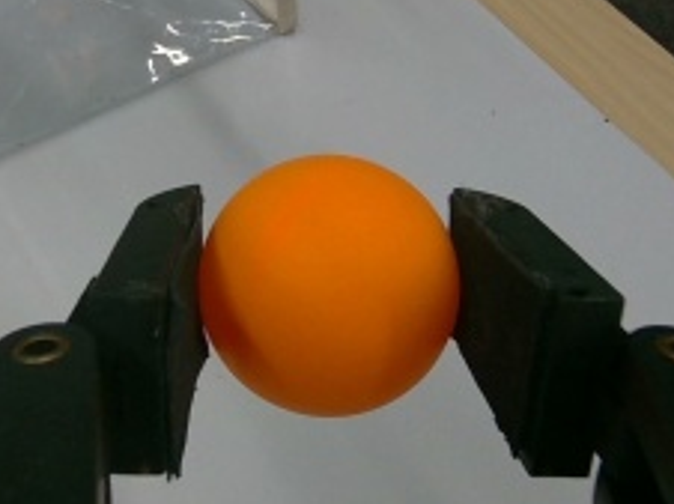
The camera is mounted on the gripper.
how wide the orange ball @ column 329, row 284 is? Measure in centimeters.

about 3.5 cm

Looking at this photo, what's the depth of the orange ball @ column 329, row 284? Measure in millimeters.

about 79 mm

